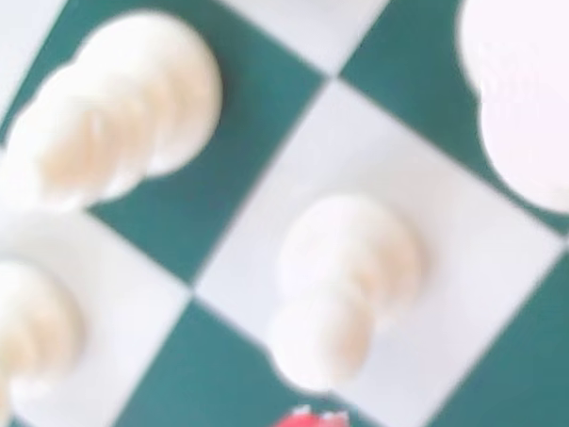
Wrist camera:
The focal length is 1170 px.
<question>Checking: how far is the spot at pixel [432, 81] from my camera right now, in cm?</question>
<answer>approximately 14.6cm</answer>
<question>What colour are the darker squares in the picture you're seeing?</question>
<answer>Dark green</answer>
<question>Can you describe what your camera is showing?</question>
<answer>It's a blurry view from above of several pale chess pieces on a checkered board, with a bit of something red at the bottom edge.</answer>
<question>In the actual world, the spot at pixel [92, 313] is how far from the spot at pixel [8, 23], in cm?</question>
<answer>approximately 4.4cm</answer>
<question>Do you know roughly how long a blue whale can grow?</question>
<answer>A blue whale can grow to about 30 metres long.</answer>
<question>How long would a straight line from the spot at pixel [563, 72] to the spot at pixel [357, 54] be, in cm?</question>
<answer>approximately 5.9cm</answer>
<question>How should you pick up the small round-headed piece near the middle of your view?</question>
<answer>Grip it gently around its upper part and lift straight up</answer>
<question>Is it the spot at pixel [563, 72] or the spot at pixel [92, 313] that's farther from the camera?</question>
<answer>the spot at pixel [92, 313]</answer>
